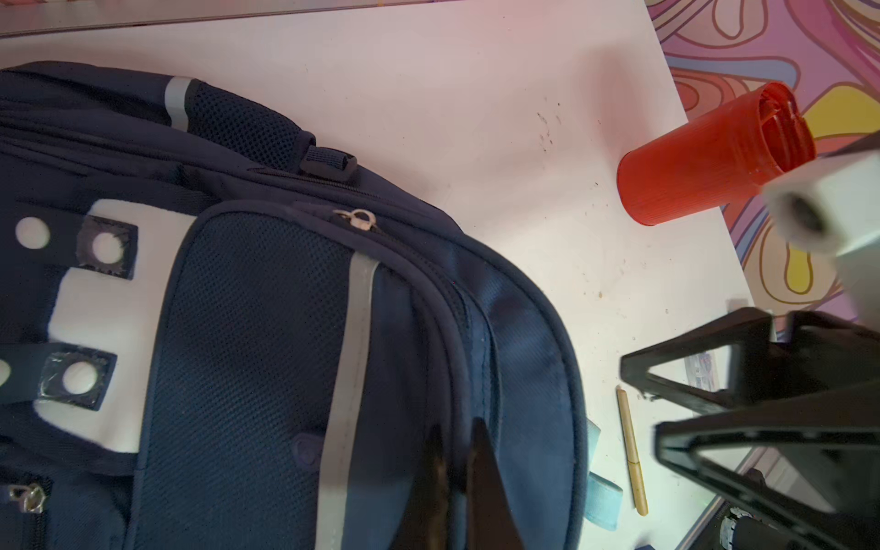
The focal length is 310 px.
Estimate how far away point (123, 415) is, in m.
0.146
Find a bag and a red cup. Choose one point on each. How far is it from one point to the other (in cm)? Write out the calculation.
Bag: at (255, 316), depth ≈ 12.6 cm
Red cup: at (710, 163), depth ≈ 33.1 cm
Offset in the image plane ≈ 38.7 cm
Depth offset = 33.1 - 12.6 = 20.5 cm
Straight-line distance = √(offset in the image plane² + depth offset²) = √(38.7² + 20.5²) = 43.8 cm
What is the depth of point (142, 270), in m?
0.154
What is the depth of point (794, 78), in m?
0.441
